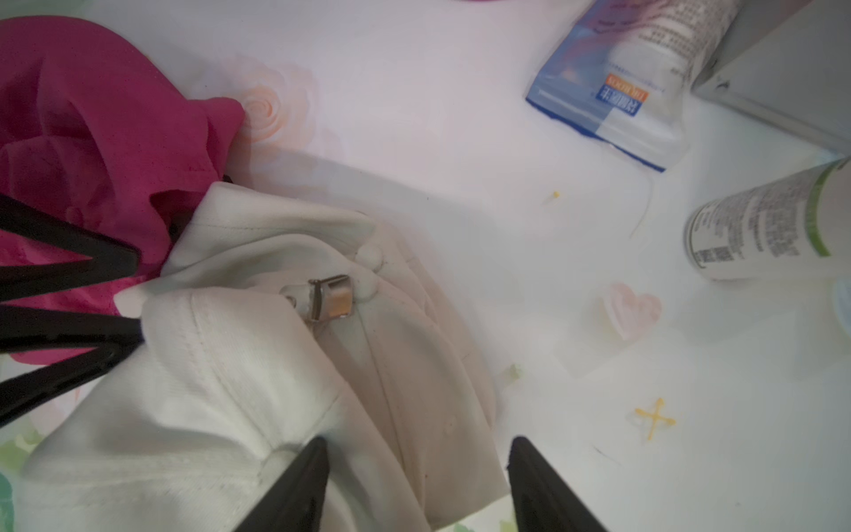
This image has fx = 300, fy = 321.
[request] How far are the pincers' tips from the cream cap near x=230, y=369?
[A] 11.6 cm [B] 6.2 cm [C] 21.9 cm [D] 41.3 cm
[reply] [B] 6.2 cm
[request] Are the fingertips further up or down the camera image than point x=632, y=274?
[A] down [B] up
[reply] [A] down
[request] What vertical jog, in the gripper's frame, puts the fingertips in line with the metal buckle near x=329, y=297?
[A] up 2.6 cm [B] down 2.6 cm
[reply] [A] up 2.6 cm
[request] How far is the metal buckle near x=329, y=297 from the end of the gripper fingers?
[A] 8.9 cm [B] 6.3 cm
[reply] [B] 6.3 cm
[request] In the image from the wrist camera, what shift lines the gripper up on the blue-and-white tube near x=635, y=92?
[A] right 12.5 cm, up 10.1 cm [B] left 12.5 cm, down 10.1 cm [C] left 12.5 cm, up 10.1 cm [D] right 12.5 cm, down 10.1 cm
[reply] [A] right 12.5 cm, up 10.1 cm
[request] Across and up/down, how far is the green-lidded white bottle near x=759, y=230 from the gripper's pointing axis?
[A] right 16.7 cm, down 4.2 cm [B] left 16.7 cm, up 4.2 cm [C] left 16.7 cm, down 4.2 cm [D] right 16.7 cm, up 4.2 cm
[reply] [D] right 16.7 cm, up 4.2 cm
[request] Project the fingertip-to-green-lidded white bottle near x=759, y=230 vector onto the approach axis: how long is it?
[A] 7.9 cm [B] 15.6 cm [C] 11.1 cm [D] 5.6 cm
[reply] [A] 7.9 cm
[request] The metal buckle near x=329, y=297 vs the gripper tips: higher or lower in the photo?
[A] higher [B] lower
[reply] [A] higher
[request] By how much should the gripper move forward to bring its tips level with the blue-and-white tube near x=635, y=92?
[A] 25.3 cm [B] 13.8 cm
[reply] [B] 13.8 cm
